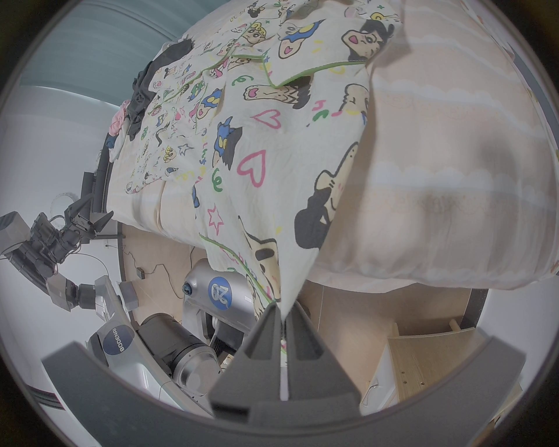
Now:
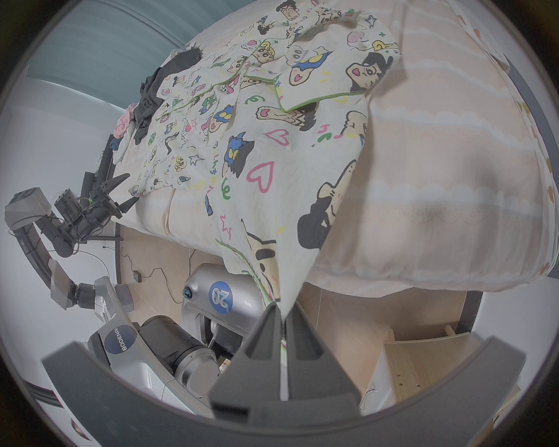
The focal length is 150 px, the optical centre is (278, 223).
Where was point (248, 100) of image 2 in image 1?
[235, 81]
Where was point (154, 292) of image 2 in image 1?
[157, 288]
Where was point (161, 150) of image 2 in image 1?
[153, 143]
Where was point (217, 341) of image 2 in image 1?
[219, 336]
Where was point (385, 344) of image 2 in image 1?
[389, 339]
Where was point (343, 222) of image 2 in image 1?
[346, 213]
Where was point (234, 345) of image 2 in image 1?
[236, 342]
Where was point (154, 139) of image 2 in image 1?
[146, 133]
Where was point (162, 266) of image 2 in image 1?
[164, 262]
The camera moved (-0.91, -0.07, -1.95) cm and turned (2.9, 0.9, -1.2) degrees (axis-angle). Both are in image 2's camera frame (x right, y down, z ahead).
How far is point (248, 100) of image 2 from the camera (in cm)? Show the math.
Match in image 1: (235, 81)
Lens distortion: too large to triangulate
Depth ≈ 13.1 cm
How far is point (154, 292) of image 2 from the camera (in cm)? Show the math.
Match in image 1: (157, 288)
Lens distortion: too large to triangulate
Depth ≈ 109.1 cm
